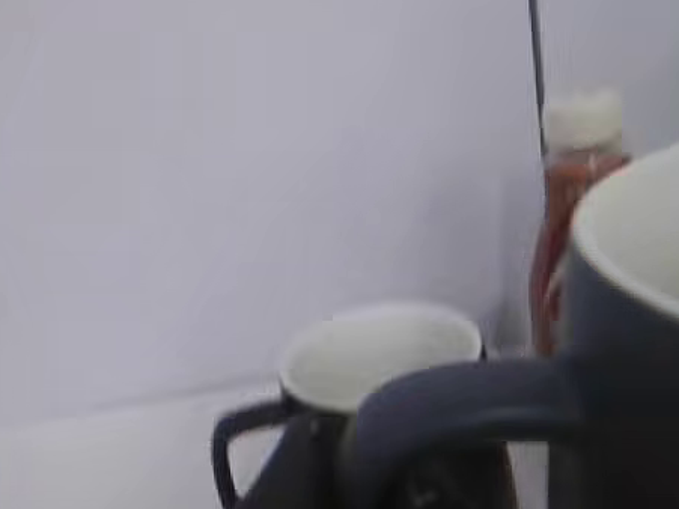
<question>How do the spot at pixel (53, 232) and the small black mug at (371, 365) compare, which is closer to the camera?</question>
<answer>the small black mug at (371, 365)</answer>
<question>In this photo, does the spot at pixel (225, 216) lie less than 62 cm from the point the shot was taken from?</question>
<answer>yes</answer>
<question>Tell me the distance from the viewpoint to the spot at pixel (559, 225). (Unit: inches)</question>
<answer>12.8 in</answer>
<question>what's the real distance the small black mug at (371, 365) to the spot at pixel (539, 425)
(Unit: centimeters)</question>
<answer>23.5 cm</answer>
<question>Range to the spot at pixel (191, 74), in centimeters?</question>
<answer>38.5 cm</answer>
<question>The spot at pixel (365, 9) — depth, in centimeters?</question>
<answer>37.8 cm</answer>
